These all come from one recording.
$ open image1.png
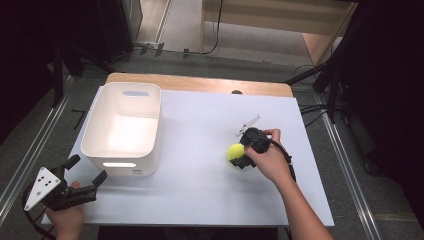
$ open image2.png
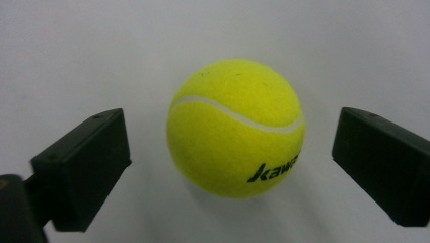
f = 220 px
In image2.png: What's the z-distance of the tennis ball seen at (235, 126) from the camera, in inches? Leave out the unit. 3.2
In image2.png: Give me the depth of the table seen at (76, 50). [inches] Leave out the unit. 5.9
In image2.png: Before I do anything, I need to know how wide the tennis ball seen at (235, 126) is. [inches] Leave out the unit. 2.3
